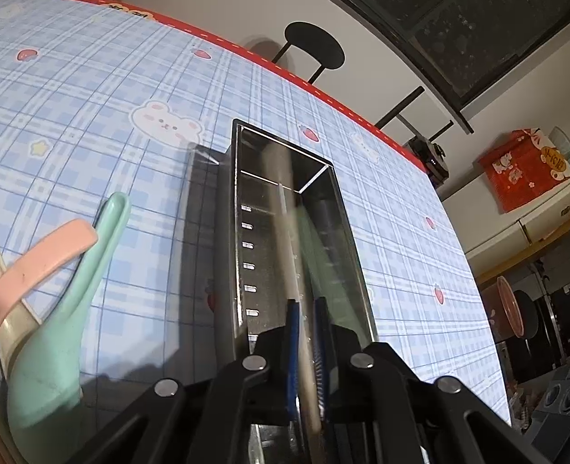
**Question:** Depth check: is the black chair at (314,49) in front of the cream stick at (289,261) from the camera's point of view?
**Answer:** No.

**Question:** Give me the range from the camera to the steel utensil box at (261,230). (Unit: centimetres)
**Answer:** 20.4

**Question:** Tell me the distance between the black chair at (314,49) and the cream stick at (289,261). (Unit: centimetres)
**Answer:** 93.6

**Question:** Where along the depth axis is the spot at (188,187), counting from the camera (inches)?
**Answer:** 7.4

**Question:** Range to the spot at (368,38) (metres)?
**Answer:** 0.962

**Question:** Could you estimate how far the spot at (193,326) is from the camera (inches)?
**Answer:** 5.6

